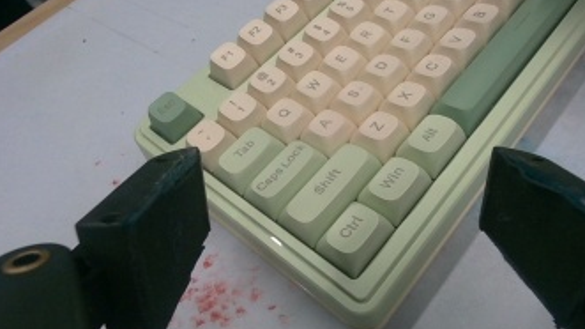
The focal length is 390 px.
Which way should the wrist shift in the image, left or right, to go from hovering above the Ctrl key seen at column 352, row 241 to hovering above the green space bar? right
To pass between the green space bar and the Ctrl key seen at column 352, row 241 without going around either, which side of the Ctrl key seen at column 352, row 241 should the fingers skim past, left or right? right
